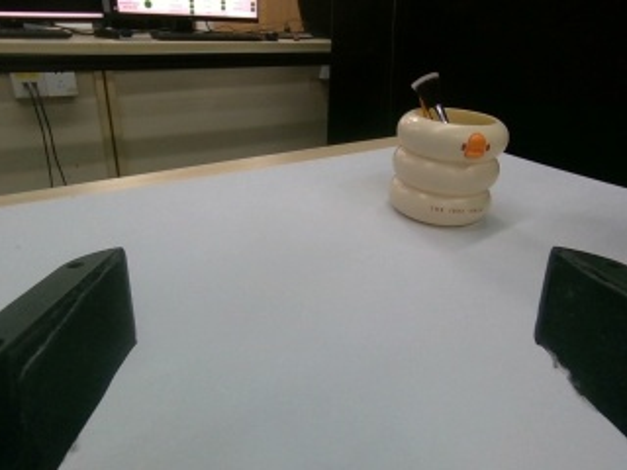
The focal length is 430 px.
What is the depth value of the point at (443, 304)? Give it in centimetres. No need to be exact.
31 centimetres.
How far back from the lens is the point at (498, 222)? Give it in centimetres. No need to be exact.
44 centimetres.
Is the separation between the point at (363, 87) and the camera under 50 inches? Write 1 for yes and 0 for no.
0
